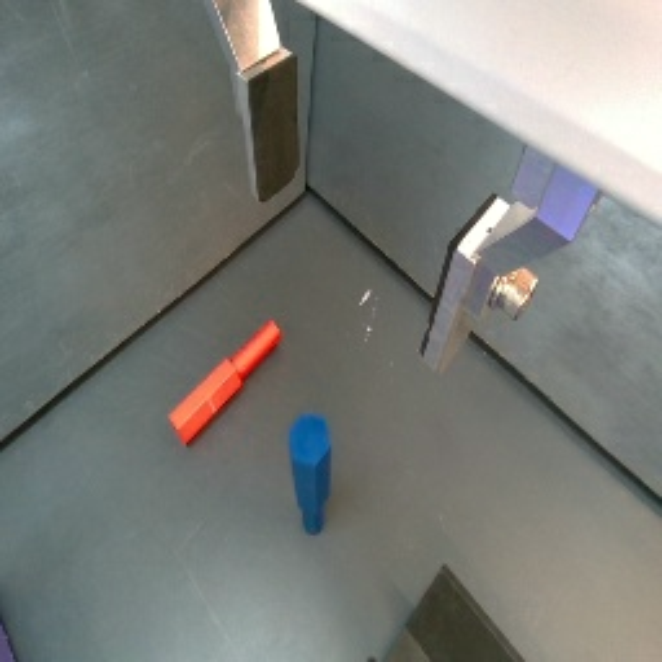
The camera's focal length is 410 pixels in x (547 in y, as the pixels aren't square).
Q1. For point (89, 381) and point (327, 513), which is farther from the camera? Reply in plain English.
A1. I think point (89, 381).

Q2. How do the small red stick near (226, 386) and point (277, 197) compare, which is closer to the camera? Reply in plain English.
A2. The nearer one is the small red stick near (226, 386).

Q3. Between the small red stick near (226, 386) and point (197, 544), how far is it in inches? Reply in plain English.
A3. ~3.4 inches

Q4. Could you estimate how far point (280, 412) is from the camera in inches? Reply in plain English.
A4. I'd estimate 12.7 inches.

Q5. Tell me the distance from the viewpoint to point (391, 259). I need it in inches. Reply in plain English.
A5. I'd estimate 15.4 inches.

